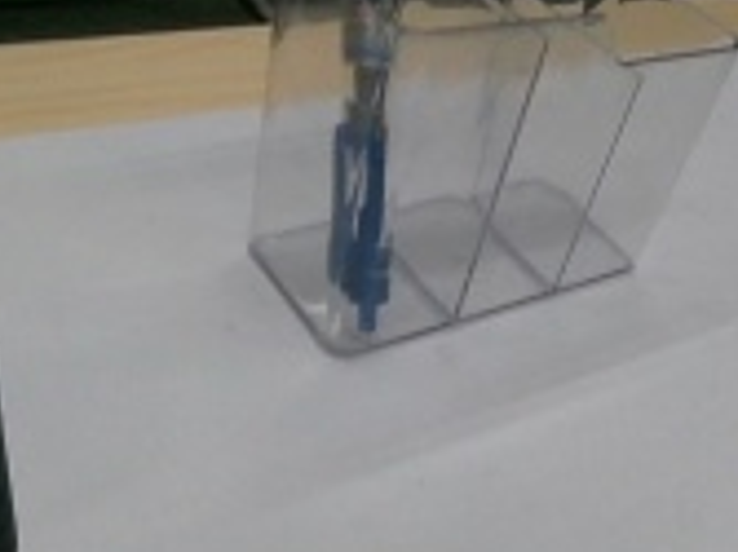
What's farther from the viewpoint: point <687, 218> or point <143, 399>?

point <687, 218>

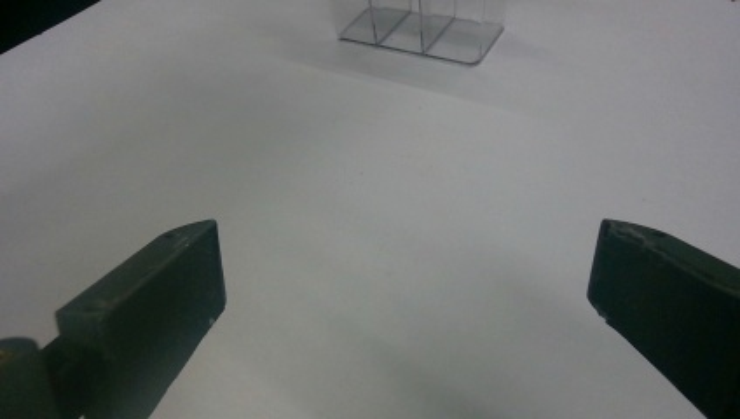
What's farther from the viewpoint: point <714, 278> or point <330, 46>?

point <330, 46>

